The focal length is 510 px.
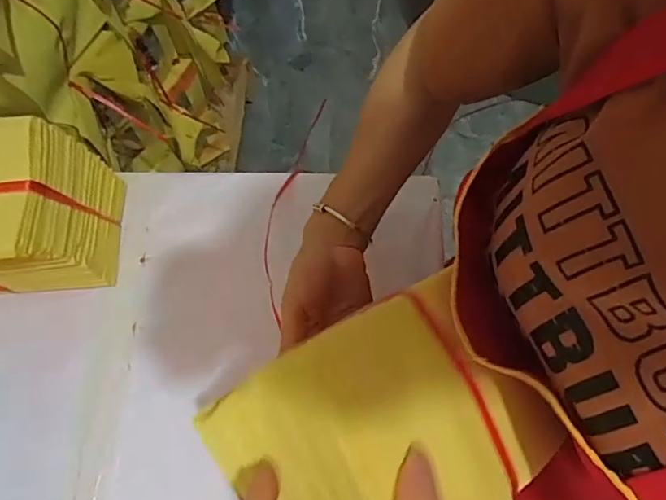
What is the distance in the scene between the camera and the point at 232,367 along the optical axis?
1.567 feet

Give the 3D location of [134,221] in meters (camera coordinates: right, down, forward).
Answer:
(-0.209, -0.031, 0.548)

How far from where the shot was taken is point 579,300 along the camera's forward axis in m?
0.207

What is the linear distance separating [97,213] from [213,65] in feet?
3.190

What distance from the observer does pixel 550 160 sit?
0.214 meters

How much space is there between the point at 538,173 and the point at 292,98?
5.168ft

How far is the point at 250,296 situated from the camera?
1.601 ft

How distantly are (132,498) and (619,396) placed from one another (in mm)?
406

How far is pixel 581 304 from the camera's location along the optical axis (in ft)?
0.679

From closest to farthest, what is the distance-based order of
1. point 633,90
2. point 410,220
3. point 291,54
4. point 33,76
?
point 633,90 → point 410,220 → point 33,76 → point 291,54

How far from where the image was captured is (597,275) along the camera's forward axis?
195 millimetres

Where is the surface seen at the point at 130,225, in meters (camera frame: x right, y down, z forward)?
(-0.214, -0.026, 0.551)

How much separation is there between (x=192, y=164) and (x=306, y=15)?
92.1cm

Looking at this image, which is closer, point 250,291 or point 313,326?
point 313,326

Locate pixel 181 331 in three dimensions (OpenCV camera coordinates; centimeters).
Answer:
(-14.2, 7.7, 48.8)

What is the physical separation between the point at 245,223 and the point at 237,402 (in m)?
0.280

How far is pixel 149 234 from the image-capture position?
0.533 m

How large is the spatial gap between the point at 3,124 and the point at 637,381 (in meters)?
0.453

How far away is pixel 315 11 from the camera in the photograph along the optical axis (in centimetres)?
184.5

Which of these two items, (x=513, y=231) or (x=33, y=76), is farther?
(x=33, y=76)

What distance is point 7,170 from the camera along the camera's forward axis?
0.405 meters

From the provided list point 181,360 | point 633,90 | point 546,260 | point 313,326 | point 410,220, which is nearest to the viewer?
point 633,90

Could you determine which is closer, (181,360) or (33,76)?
(181,360)
